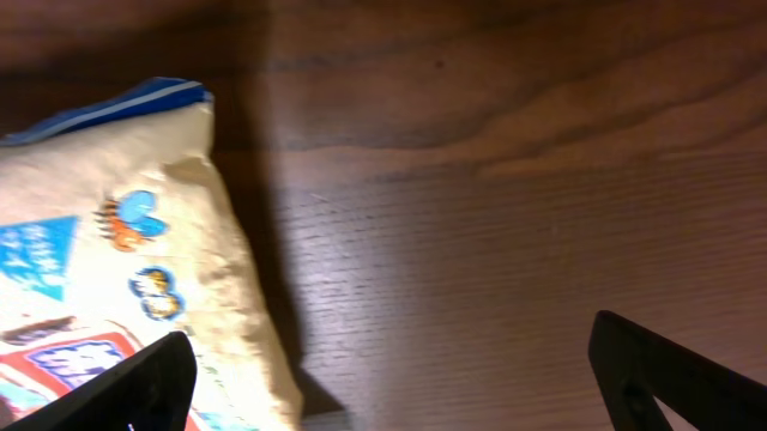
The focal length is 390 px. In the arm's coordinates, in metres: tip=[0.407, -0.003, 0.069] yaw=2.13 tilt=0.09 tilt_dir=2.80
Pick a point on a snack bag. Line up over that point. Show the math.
Snack bag: pixel (126, 262)
Spot straight below the gripper: (368, 226)
Gap right in the image: about -0.075 m
Gap up in the image: about 0.009 m, ignoring height (the point only appears below the landing spot because of the viewpoint)
Image right, in the arm's axes = (cos(yaw), sin(yaw)) = (cos(2.13), sin(2.13)) = (-0.531, 0.848)
Image up, in the arm's axes = (-sin(yaw), cos(yaw)) = (-0.848, -0.531)
Move = gap right * image right + gap up * image up = -0.075 * (-0.531, 0.848) + 0.009 * (-0.848, -0.531) = (0.032, -0.068) m
New position = tip + move = (0.407, -0.003) + (0.032, -0.068) = (0.439, -0.071) m
Length of the move = sqrt(0.032^2 + (-0.068)^2) = 0.075 m
Lined up to begin with (within 0.02 m)? 0.075 >= 0.02, so no
